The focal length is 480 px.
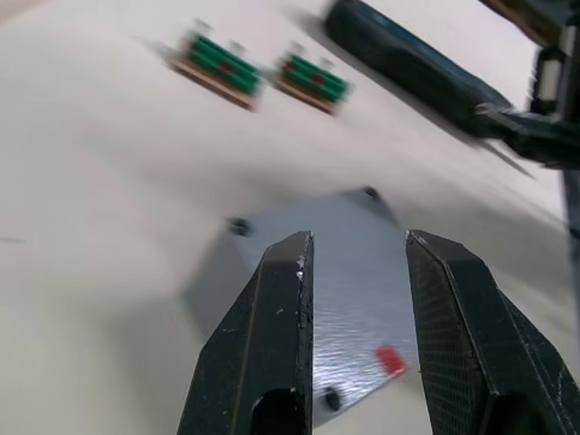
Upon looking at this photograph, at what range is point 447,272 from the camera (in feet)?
0.24

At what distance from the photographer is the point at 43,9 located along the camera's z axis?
25.8 cm

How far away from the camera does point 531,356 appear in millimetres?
61

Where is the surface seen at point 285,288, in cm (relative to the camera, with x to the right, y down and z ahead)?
(-0.1, 1.1, 7.2)

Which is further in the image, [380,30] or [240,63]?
[380,30]

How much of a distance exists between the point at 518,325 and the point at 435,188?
0.882 feet

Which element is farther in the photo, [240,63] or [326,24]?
[326,24]

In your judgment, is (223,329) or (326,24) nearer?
(223,329)

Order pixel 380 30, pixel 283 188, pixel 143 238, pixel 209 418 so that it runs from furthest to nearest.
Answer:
pixel 380 30, pixel 283 188, pixel 143 238, pixel 209 418

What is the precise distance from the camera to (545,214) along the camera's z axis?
37.1 cm

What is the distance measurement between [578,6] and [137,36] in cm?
23.4

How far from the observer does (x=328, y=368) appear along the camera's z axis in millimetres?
150

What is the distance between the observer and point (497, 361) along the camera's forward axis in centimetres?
5.9

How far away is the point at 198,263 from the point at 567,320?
24.8 centimetres

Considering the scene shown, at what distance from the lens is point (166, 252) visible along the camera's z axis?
20.5 cm

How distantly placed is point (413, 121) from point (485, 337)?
319 mm

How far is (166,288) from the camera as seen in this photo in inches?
7.71

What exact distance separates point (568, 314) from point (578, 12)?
194 mm

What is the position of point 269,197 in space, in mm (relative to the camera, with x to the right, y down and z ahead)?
(-10, -11, 250)

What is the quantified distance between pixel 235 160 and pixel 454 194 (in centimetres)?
16.4

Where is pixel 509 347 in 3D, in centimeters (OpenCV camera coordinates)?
(2.9, 1.7, 6.1)

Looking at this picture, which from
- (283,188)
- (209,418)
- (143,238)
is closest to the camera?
(209,418)

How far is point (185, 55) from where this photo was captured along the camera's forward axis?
0.895 ft
